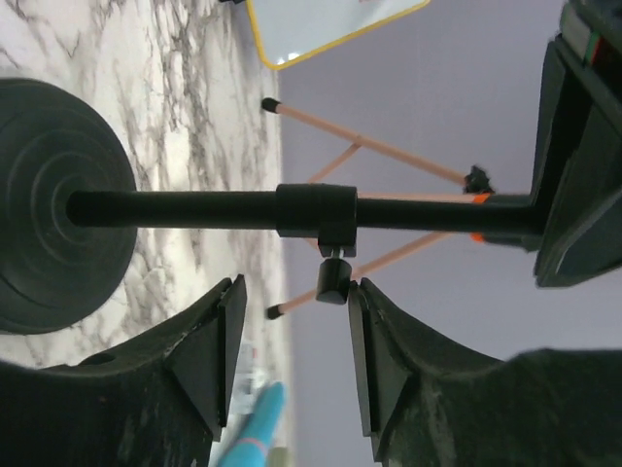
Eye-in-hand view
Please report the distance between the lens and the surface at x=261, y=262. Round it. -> 54 cm
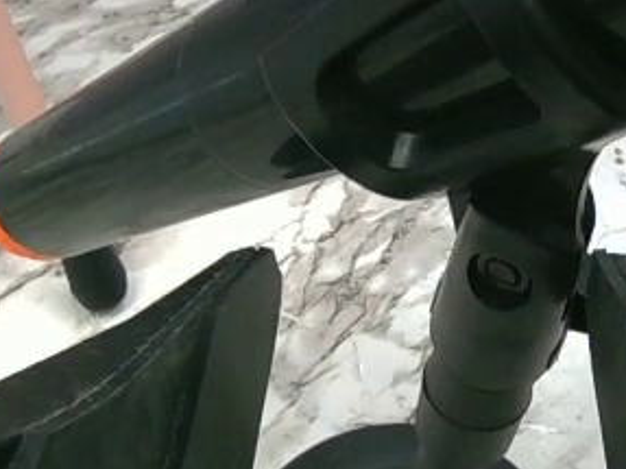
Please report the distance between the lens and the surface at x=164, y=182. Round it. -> 17 cm
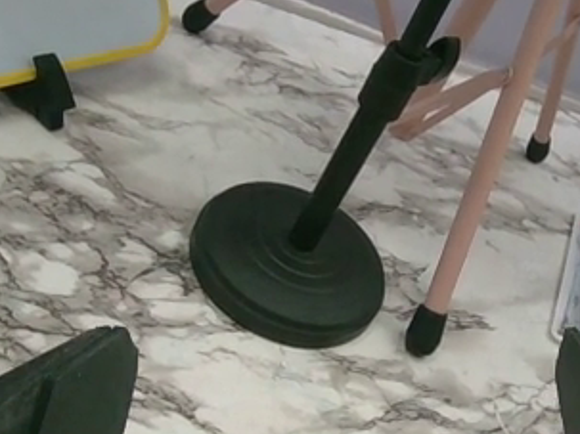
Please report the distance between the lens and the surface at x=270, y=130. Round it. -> 52 cm
